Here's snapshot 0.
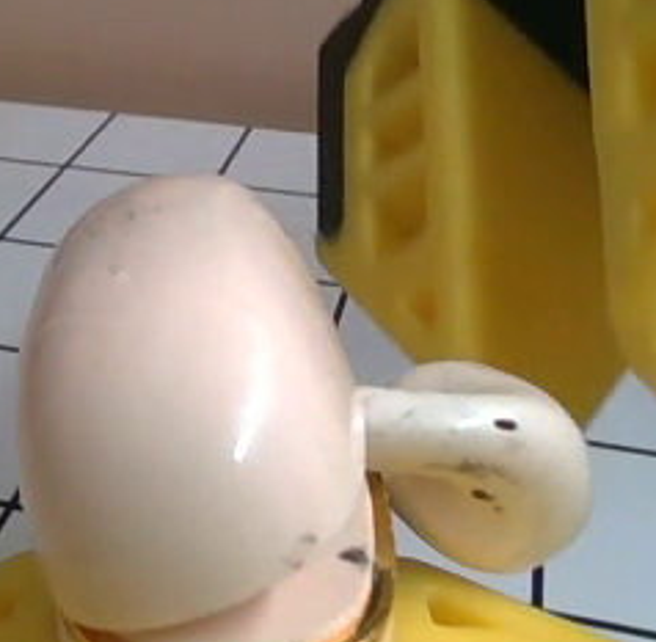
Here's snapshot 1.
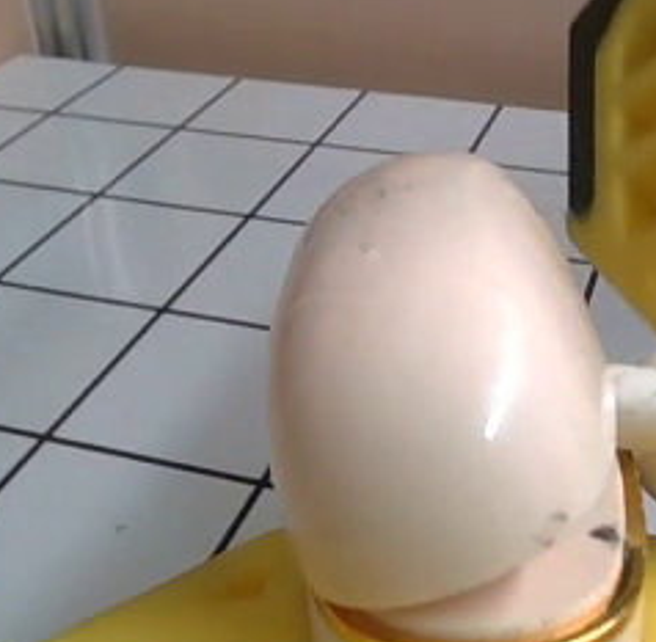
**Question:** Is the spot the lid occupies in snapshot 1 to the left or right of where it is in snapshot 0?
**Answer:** right

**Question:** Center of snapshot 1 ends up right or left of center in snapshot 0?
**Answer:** left

